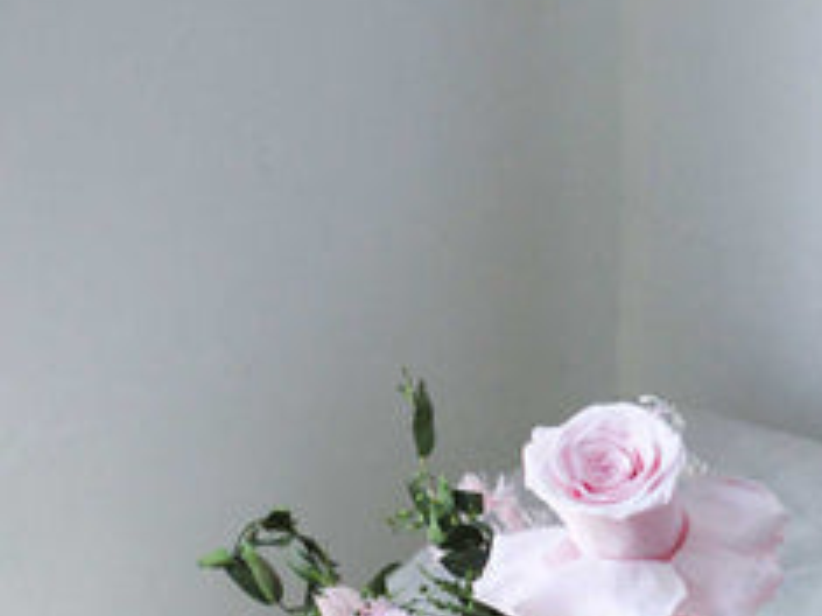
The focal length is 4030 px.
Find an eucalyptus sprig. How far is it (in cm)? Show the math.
Pixel: (428, 516)
Edge pixels: (201, 558), (487, 558)
Span in pixels = 487 - 201 = 286 px
Physical span ~ 8.3 cm
Distance from the camera = focal length * physical span / span in pixels = 4030 * 8.3 / 286 = 117.0 cm
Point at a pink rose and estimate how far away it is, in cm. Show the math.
Pixel: (631, 533)
Edge pixels: (494, 540), (781, 530)
Span in pixels = sqrt((781 - 494)**2 + (540 - 530)**2) = 287 px
Physical span ~ 7.6 cm
Distance from the camera = focal length * physical span / span in pixels = 4030 * 7.6 / 287 = 106.7 cm
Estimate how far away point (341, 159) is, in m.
1.567
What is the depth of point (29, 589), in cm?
147.4
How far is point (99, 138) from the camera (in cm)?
145.0
